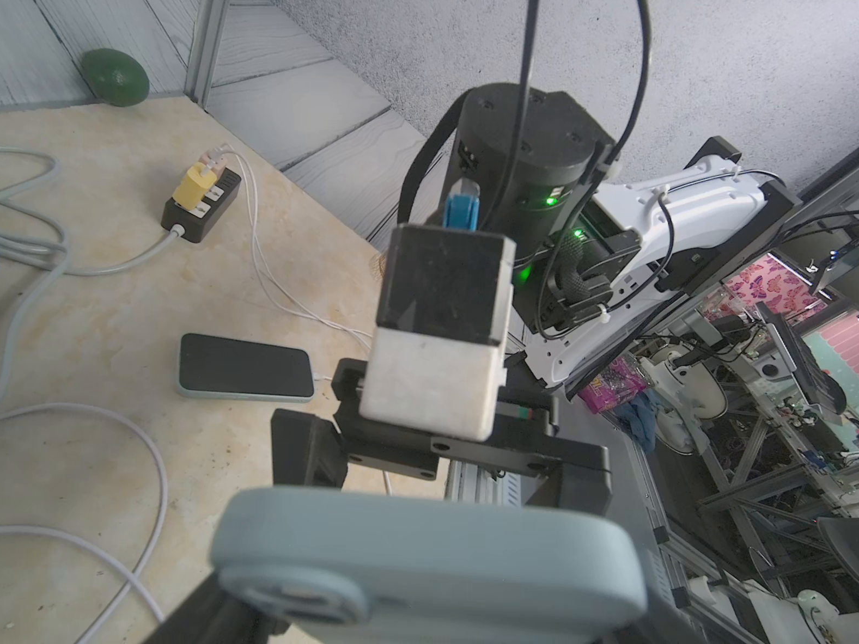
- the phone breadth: 0.068 metres
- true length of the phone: 0.143 metres
